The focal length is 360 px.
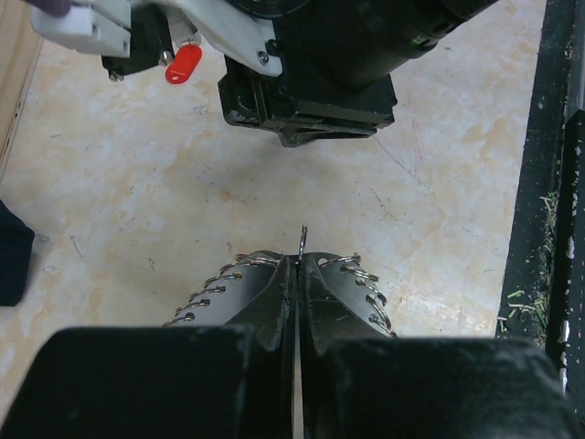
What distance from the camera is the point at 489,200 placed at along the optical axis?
0.276m

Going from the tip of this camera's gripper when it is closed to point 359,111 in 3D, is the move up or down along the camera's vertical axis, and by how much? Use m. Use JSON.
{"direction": "up", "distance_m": 0.073}

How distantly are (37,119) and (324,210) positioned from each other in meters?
0.251

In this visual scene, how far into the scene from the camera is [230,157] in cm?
28.4

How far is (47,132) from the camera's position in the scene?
0.289 metres

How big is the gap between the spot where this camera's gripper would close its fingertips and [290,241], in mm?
106

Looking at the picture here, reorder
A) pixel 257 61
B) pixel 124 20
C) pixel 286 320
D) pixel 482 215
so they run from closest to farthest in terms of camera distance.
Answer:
pixel 286 320, pixel 124 20, pixel 257 61, pixel 482 215

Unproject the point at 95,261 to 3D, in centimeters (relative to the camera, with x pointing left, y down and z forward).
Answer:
(13.8, 2.8, 24.3)

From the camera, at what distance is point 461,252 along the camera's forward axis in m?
0.256

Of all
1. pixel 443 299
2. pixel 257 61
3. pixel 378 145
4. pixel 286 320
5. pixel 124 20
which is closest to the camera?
pixel 286 320

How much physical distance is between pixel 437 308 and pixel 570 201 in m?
0.148

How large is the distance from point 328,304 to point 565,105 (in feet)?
1.241

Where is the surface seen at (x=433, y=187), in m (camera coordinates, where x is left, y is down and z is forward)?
(-0.107, -0.025, 0.279)

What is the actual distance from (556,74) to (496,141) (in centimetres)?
13.9

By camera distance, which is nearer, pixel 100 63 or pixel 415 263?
pixel 415 263

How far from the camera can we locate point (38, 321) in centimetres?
22.5

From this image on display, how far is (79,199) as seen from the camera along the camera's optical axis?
263mm

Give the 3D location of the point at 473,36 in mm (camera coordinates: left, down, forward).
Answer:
(-179, -187, 359)

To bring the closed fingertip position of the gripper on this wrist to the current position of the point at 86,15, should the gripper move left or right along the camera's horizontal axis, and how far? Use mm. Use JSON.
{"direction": "left", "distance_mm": 61}

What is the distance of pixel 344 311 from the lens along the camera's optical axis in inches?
3.52

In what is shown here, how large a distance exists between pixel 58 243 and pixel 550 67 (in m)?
0.478

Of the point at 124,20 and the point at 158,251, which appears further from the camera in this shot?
the point at 158,251

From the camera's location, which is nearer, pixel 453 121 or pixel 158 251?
pixel 158 251

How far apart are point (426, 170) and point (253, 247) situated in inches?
5.92

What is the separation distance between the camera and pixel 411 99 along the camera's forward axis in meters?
0.319

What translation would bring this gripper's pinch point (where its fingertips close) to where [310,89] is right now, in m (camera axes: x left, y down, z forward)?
(-0.005, -0.077, 0.007)

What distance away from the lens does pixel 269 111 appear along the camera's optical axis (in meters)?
0.152
